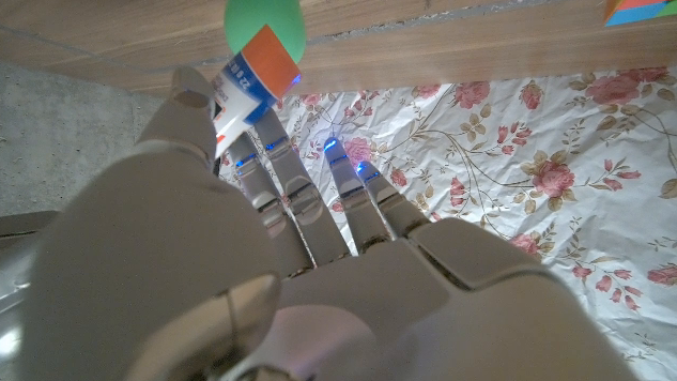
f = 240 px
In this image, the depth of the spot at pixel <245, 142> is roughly 0.135 m.
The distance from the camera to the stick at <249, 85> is 0.110 m.
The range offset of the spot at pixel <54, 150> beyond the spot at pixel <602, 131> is 0.108 m.
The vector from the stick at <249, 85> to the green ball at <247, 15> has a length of 0.115 m.
